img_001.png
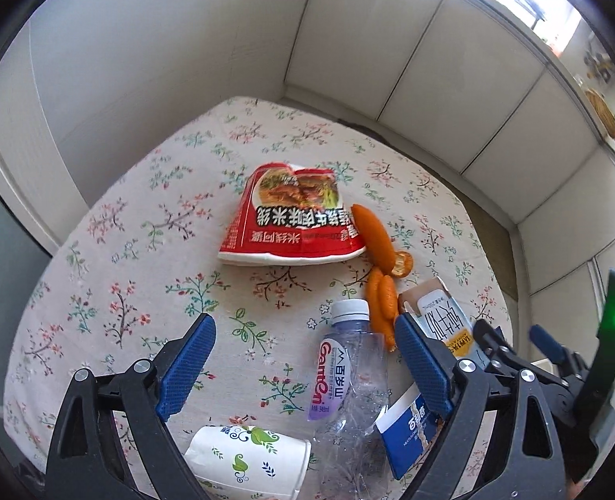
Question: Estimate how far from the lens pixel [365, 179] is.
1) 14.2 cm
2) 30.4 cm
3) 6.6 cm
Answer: 2) 30.4 cm

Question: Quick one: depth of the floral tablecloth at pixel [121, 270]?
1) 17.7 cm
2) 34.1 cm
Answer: 1) 17.7 cm

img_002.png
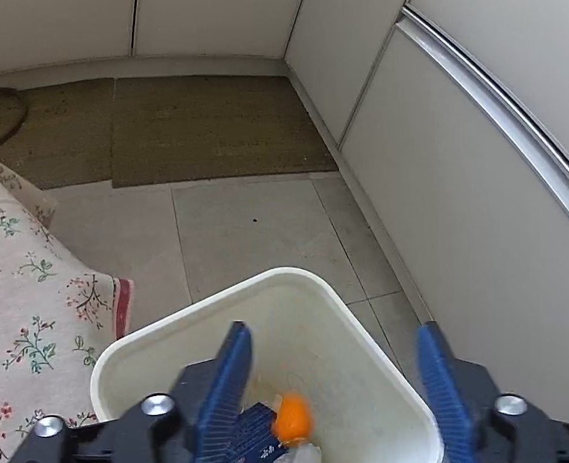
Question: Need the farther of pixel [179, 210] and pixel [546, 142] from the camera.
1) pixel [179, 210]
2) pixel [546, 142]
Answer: 1) pixel [179, 210]

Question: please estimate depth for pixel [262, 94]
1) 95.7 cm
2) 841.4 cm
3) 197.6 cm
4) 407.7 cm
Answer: 1) 95.7 cm

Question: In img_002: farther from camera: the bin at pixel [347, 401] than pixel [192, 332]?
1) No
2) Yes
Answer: 2) Yes

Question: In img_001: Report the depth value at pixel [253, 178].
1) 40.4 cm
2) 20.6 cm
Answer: 2) 20.6 cm

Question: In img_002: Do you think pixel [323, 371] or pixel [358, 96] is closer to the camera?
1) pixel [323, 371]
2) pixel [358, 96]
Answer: 1) pixel [323, 371]

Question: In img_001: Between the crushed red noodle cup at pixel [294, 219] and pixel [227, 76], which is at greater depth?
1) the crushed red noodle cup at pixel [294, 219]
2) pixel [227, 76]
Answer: 2) pixel [227, 76]

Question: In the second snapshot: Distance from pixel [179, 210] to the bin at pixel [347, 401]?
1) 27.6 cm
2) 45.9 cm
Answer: 2) 45.9 cm

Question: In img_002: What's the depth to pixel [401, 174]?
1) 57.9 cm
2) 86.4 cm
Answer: 1) 57.9 cm

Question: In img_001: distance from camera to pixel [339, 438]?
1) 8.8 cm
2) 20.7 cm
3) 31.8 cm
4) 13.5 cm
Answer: 4) 13.5 cm

